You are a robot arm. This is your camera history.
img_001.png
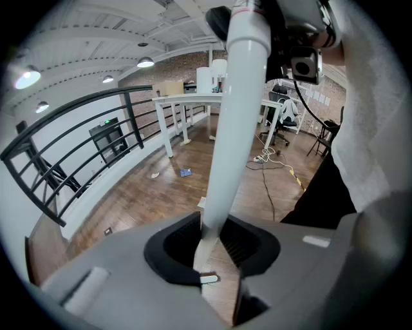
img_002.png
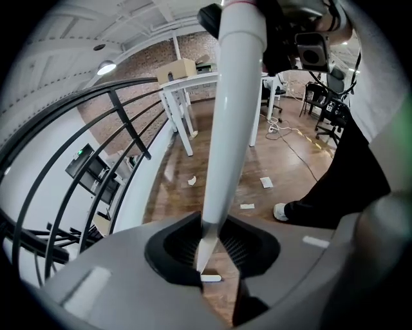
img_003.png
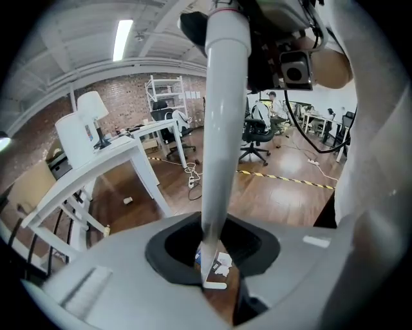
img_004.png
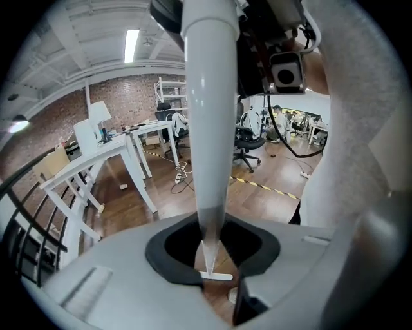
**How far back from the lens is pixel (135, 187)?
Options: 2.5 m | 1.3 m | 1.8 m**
1.3 m

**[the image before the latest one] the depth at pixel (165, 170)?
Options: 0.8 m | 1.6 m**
1.6 m

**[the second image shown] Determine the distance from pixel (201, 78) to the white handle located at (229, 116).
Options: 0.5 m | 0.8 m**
0.8 m

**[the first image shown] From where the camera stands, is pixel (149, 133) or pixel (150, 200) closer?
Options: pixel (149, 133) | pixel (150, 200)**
pixel (150, 200)

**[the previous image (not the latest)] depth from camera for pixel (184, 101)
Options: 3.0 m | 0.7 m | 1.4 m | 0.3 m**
3.0 m

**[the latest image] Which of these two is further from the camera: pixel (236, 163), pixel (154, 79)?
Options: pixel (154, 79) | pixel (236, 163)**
pixel (154, 79)

